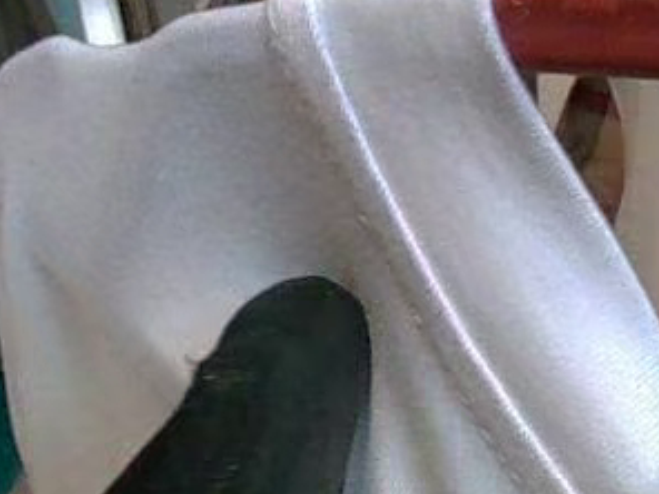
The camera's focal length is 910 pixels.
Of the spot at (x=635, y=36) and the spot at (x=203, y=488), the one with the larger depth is the spot at (x=635, y=36).
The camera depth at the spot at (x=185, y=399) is 3.1 in.
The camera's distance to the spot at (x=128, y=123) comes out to 4.5 in.
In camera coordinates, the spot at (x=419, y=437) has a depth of 3.7 in.
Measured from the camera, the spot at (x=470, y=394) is 3.6 in away.
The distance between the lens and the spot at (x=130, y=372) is 4.8 in.
